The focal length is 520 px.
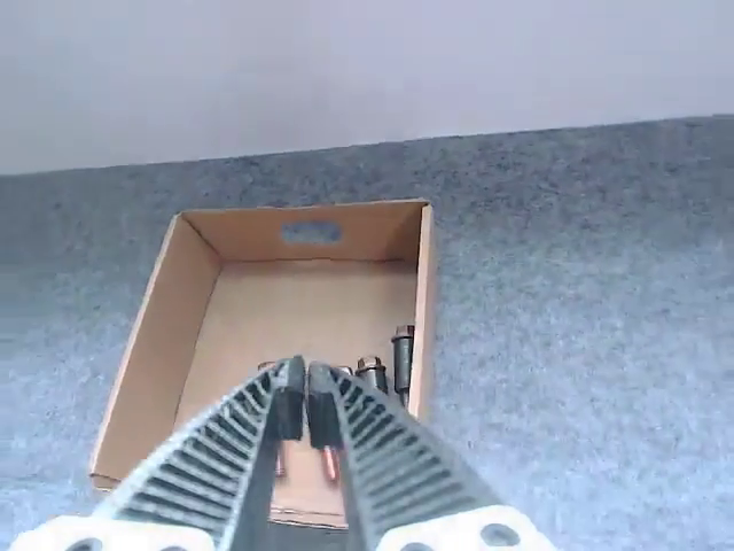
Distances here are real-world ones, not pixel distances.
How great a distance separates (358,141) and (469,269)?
0.165 metres

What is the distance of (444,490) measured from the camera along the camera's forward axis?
84 mm

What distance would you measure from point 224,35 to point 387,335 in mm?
249

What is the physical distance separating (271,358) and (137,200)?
23.9cm

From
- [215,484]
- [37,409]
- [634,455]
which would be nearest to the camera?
[215,484]

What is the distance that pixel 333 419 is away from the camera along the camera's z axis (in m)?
0.110

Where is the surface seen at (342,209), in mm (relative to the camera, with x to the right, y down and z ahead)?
(-11, -39, 360)

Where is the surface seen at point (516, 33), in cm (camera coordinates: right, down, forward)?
(10.6, -15.5, 35.2)

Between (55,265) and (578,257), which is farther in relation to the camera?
(55,265)

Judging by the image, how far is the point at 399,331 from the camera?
14.19 inches

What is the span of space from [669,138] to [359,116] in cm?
23.6

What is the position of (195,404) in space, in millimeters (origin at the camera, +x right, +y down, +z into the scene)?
(-117, 99, 375)

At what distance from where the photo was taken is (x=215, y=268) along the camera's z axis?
42.2 cm

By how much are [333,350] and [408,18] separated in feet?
0.766

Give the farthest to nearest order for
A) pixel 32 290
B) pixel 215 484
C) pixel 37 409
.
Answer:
pixel 32 290
pixel 37 409
pixel 215 484

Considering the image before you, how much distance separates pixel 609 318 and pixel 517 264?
0.068m

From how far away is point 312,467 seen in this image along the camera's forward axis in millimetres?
336

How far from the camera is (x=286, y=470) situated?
1.118ft

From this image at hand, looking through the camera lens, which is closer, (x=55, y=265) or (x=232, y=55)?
(x=232, y=55)

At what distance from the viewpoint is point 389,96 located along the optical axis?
1.361 feet

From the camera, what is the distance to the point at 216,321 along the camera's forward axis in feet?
1.334

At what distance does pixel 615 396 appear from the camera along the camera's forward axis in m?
0.311

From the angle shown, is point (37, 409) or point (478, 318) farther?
point (37, 409)
